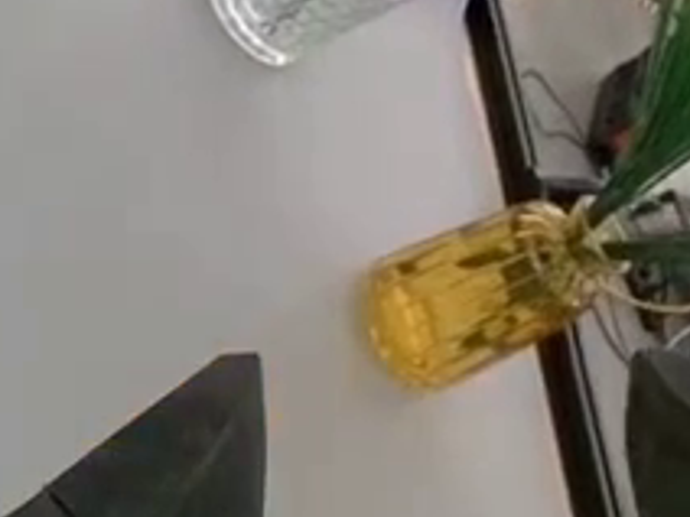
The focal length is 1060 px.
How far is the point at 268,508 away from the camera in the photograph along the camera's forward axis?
389 mm

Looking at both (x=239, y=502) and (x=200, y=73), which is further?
(x=200, y=73)

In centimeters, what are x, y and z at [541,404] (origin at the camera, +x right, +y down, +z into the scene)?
(10.5, 7.7, 56.5)

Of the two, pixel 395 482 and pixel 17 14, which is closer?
pixel 17 14

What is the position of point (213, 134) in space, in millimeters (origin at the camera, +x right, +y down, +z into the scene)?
(-55, -52, 446)

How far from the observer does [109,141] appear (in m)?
0.399

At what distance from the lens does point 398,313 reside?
1.505 ft

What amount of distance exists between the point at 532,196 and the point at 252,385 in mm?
538

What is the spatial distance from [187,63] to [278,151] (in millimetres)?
57

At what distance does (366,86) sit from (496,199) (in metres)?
0.114

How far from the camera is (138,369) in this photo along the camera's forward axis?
0.367 m

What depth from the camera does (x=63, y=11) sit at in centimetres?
40.5

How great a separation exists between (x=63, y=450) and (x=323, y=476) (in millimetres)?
120

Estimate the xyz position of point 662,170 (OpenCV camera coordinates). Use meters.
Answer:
(0.118, -0.033, 0.393)

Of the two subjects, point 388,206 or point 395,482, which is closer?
point 395,482

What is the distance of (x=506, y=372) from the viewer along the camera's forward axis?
0.553m

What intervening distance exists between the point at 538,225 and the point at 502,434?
0.133m

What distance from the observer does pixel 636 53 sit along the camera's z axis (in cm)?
392.3

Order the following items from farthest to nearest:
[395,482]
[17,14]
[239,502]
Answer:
1. [395,482]
2. [17,14]
3. [239,502]

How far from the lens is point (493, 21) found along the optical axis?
682 mm

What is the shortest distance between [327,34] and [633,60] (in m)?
3.500

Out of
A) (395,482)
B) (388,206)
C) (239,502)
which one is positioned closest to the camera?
(239,502)

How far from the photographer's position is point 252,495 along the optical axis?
0.095m
